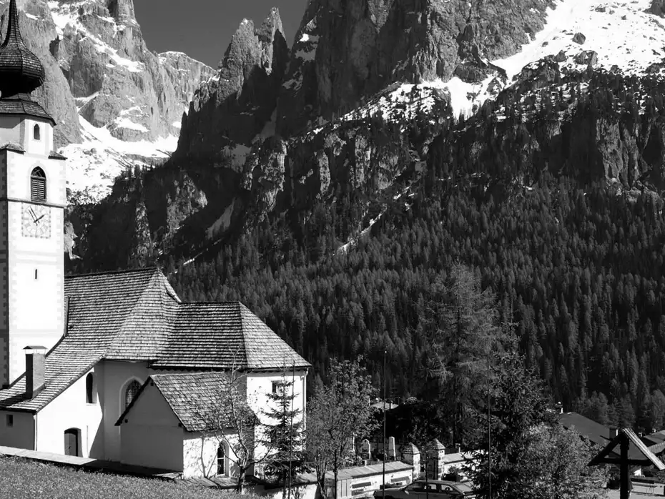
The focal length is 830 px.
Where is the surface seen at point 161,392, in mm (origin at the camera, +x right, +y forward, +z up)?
(-7331, 34978, -6186)

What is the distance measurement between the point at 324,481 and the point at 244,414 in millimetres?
6498

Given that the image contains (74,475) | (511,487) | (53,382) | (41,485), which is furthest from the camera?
(53,382)

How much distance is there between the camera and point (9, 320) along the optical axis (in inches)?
1539

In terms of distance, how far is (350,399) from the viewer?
3739 cm

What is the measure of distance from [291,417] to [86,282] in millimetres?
15395

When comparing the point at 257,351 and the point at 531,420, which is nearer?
the point at 531,420

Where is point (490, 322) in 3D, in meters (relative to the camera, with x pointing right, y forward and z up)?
(13.54, 70.67, -6.36)

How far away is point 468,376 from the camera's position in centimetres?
6644

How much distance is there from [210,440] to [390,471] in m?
21.1

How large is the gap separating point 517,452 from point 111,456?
1884cm

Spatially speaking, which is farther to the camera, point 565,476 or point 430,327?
point 430,327

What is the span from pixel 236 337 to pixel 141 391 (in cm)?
502

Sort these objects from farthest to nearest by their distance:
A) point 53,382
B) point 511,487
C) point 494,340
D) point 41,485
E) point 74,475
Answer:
point 494,340, point 53,382, point 511,487, point 74,475, point 41,485

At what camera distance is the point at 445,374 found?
67226mm

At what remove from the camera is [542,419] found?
106 ft

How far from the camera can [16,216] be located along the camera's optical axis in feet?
131

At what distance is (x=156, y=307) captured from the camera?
40.6 meters

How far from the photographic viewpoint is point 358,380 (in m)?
38.5

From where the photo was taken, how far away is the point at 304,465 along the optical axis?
3554 cm

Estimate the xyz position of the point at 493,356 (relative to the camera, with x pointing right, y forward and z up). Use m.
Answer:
(12.89, 65.85, -8.69)

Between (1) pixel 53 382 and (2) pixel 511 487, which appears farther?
(1) pixel 53 382

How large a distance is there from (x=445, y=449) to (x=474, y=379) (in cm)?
609
